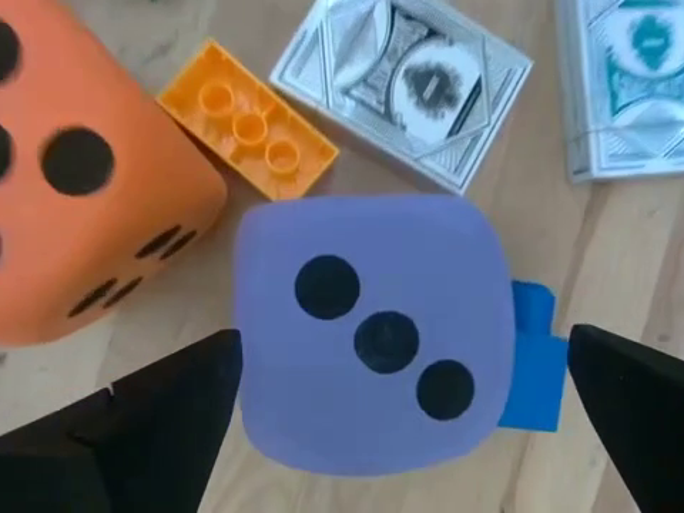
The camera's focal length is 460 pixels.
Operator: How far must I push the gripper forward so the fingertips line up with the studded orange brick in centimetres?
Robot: 8 cm.
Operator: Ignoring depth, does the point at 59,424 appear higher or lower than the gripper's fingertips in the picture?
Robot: Lower.
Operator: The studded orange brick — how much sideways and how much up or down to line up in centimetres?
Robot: 5 cm left, 4 cm up.
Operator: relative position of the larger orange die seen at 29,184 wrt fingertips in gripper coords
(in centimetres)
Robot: 9 cm left, 4 cm up, 1 cm forward.
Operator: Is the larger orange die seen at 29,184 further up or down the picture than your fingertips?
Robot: Up.
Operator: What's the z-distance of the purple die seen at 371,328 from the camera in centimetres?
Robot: 12 cm.
